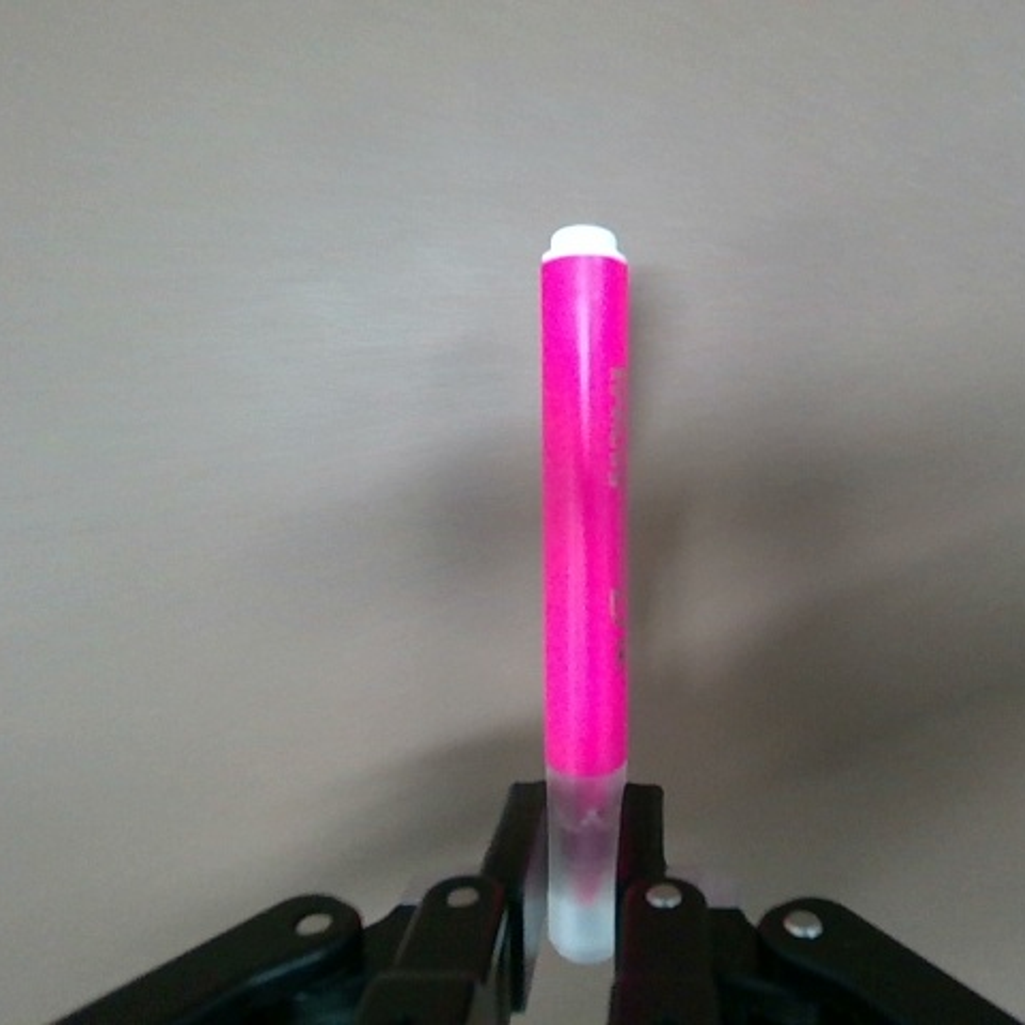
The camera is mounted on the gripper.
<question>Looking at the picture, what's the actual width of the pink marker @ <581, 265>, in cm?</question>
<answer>Close to 1.4 centimetres.</answer>
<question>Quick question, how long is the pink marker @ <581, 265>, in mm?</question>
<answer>126 millimetres.</answer>
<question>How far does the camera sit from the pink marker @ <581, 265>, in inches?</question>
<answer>The camera is 5.1 inches from the pink marker @ <581, 265>.</answer>
